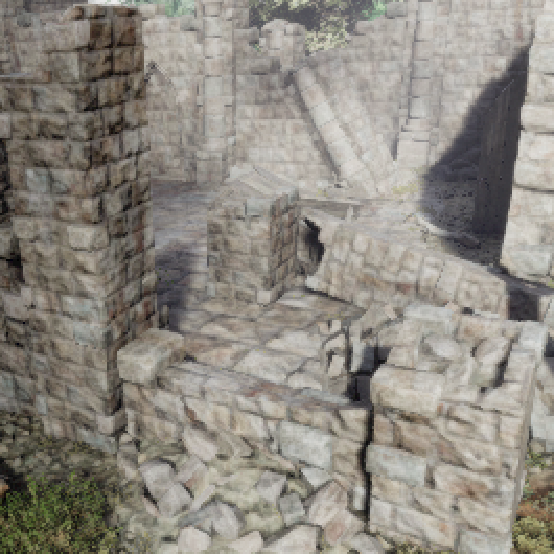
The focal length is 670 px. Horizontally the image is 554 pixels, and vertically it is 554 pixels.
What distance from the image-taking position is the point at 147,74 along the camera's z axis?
23.3 m

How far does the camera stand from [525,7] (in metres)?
23.1

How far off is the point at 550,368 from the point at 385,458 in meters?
3.97

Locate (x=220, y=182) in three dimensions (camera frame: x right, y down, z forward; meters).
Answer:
(-2.06, -3.19, 22.65)

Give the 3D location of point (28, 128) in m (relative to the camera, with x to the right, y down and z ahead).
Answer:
(-3.05, -1.82, 7.69)

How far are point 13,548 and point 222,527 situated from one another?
231 centimetres

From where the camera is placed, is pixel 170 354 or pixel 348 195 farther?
pixel 348 195

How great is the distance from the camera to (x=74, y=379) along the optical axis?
345 inches

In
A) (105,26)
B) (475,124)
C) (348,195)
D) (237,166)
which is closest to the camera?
(105,26)

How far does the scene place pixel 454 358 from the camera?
7433mm

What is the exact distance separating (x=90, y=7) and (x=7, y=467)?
604 centimetres

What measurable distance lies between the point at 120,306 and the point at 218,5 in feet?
50.5

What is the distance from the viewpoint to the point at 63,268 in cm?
819

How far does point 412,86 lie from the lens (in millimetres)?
24620

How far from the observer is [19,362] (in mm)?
9585

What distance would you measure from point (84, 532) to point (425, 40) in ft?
69.8

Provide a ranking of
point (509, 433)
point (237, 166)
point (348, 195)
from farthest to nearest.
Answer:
point (237, 166), point (348, 195), point (509, 433)

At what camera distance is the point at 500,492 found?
6.89 m

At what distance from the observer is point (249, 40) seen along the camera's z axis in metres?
21.5

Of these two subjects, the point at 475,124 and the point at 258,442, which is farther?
the point at 475,124

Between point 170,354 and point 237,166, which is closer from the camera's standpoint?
point 170,354

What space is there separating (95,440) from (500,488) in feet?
16.4

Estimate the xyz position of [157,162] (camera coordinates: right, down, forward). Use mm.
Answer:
(-4569, -4304, 24545)
